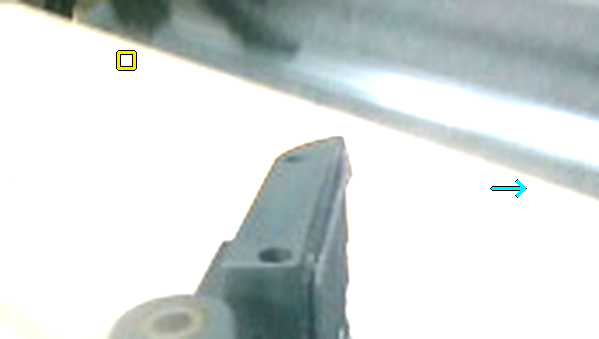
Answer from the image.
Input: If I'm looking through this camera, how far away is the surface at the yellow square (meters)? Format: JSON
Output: {"answer_m": 0.501}
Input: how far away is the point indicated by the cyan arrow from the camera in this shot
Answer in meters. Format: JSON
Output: {"answer_m": 0.355}
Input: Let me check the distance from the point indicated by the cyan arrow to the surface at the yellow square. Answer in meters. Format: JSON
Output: {"answer_m": 0.274}
